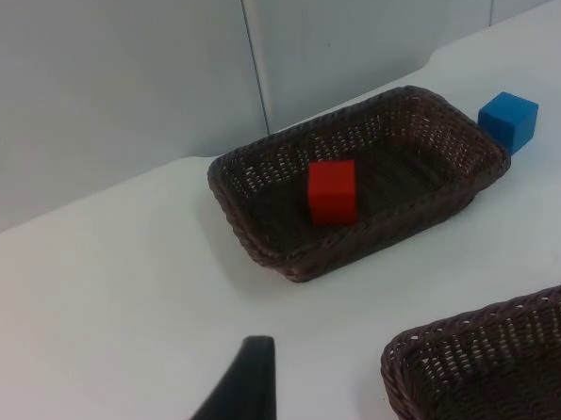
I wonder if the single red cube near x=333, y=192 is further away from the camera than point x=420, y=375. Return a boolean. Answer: True
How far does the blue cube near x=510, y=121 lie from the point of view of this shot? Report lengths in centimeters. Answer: Approximately 67.0cm.
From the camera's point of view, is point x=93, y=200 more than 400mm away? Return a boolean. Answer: True
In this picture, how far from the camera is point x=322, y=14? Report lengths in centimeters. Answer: Approximately 76.6cm.
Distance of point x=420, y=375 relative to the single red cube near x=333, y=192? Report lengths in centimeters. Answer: Approximately 20.6cm.
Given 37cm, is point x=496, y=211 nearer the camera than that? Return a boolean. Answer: False
